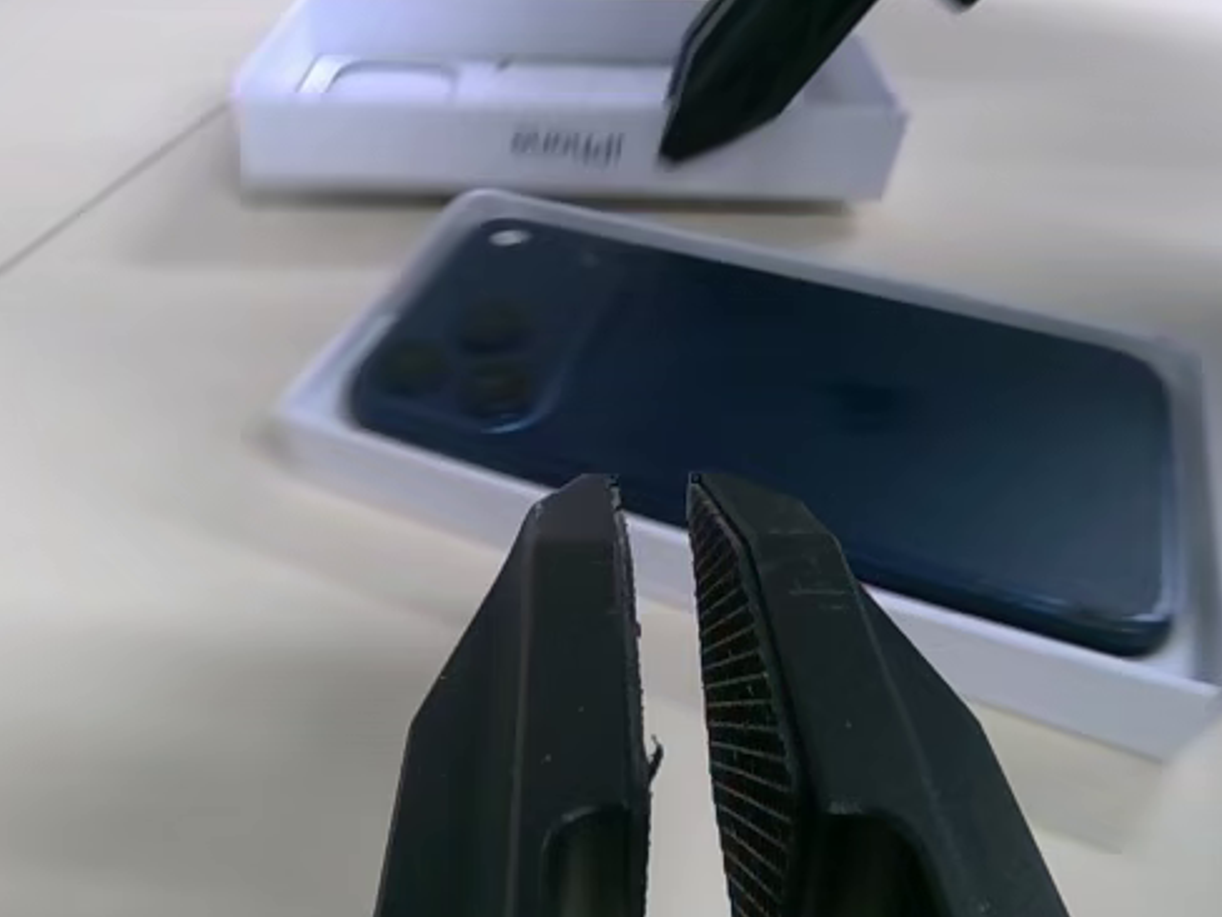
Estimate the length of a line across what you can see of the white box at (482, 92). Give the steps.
Actual size ≈ 18.3 cm
Opposite edges: (234, 86), (897, 104)
Size in the image = √((897 − 234)² + (104 − 86)²) = 663 px
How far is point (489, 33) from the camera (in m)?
0.35
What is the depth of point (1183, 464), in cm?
19.2
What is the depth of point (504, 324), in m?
0.22
